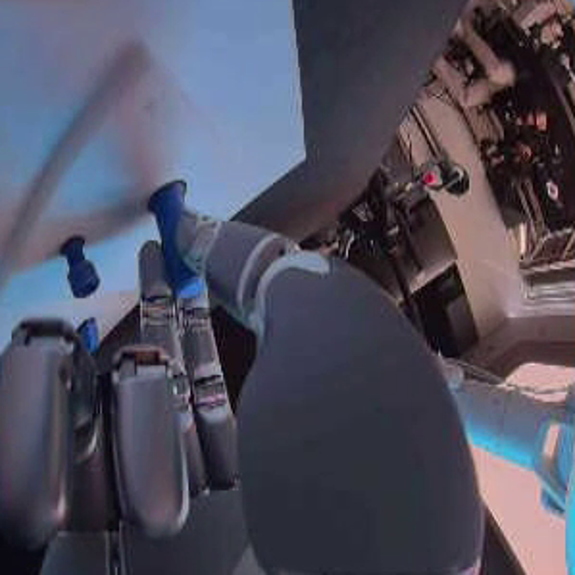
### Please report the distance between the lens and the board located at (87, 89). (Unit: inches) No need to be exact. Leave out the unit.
2

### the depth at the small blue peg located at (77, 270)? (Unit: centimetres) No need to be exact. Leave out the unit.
9

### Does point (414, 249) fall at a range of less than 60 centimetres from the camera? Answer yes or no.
no

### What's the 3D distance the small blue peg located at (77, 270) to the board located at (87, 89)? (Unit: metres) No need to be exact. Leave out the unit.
0.06

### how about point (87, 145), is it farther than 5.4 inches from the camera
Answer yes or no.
no

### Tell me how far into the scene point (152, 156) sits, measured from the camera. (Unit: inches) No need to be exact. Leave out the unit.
4

